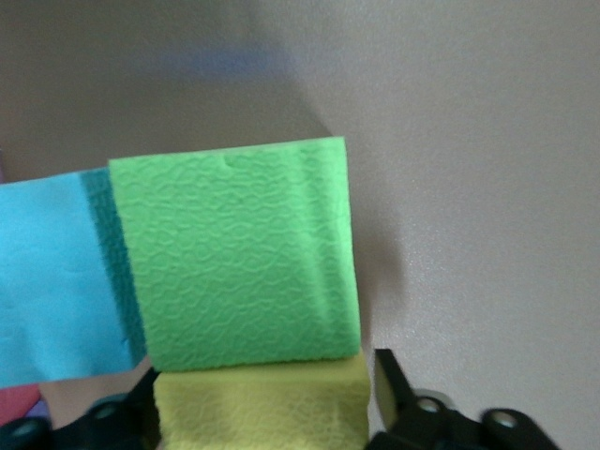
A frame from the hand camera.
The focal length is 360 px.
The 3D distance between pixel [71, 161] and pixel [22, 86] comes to 0.033m.
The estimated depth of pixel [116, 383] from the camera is 0.168m.
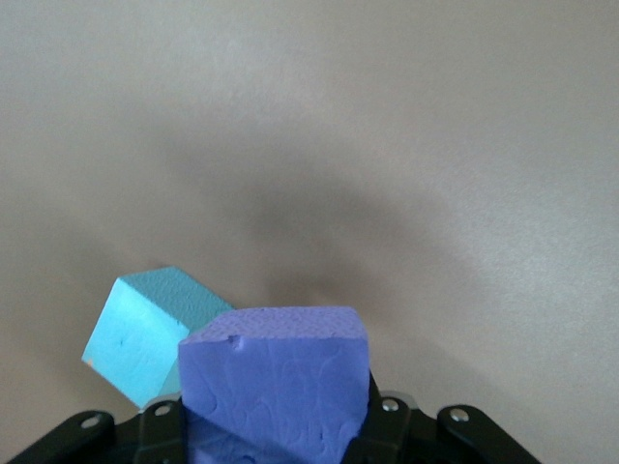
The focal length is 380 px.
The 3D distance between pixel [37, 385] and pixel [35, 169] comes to 0.183m.
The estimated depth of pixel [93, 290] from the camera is 0.298m.
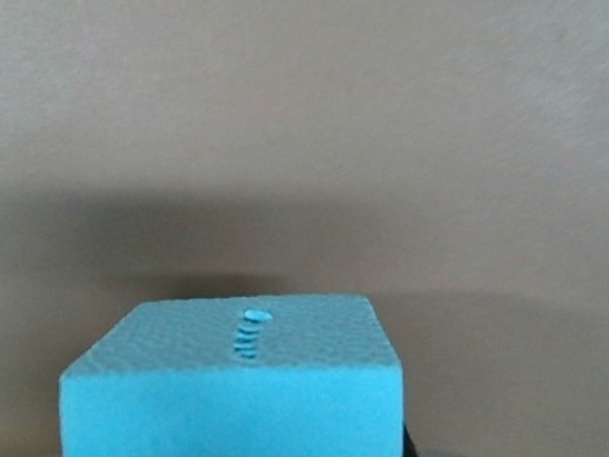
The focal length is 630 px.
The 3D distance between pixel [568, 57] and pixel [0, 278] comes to 0.234m.
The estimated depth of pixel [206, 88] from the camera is 0.235m.
